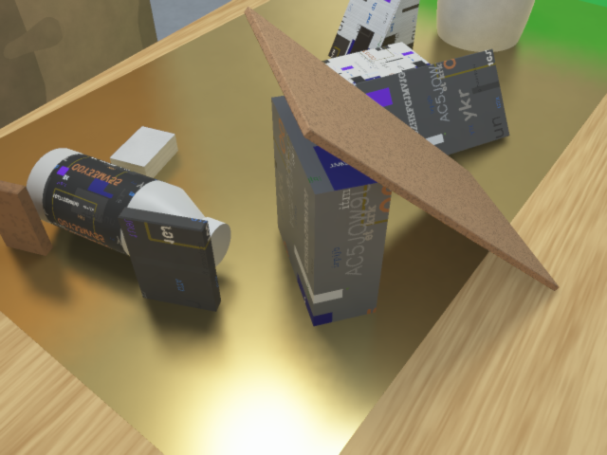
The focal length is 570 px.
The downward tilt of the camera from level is 44 degrees.
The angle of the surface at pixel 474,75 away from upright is 36 degrees.
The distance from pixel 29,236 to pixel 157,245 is 115 mm.
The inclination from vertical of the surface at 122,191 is 76 degrees.
